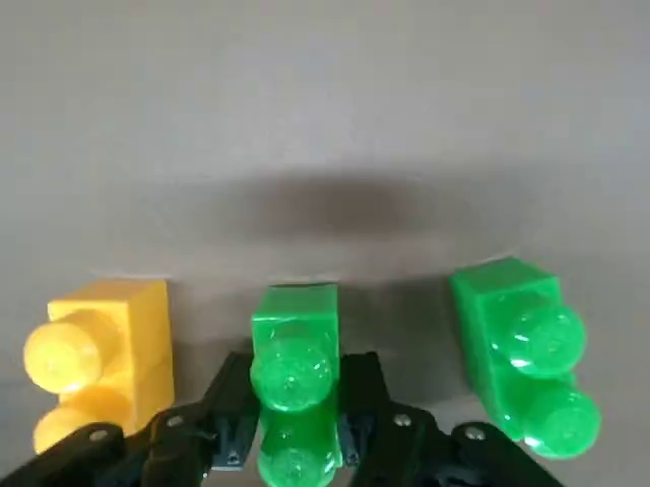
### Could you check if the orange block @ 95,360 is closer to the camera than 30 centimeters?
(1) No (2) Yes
(2)

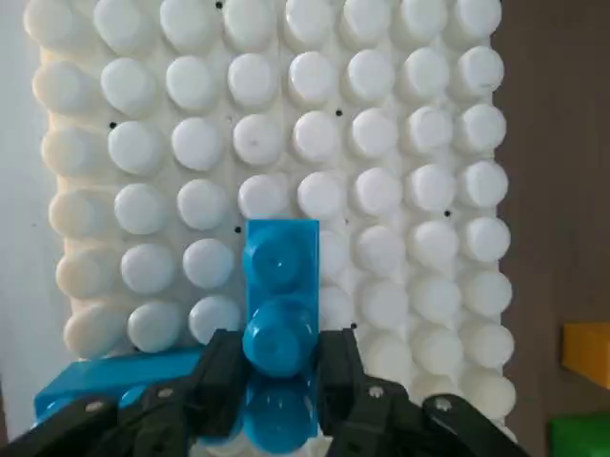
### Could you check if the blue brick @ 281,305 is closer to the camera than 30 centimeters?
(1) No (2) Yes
(2)

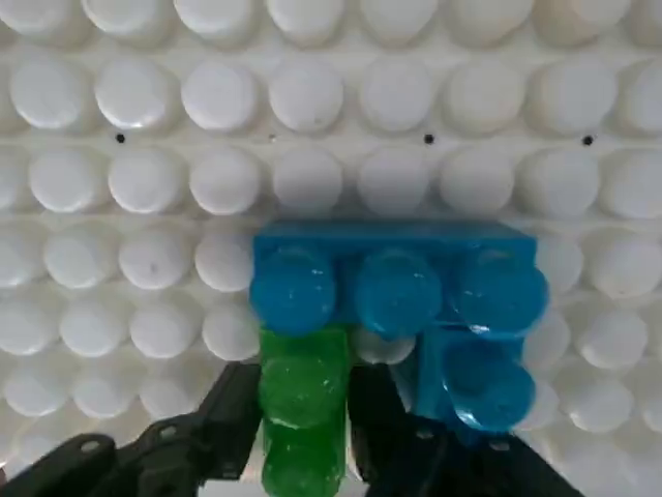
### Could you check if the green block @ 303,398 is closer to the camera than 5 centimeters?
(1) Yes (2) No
(2)

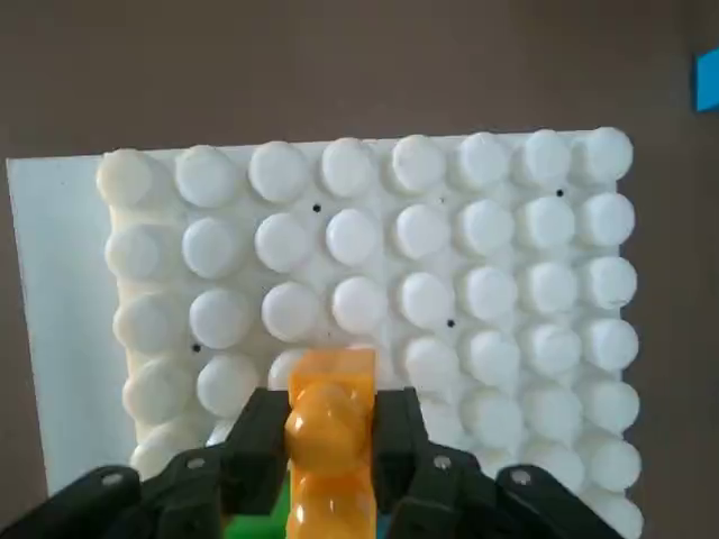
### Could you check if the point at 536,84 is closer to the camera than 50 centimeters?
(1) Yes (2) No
(1)

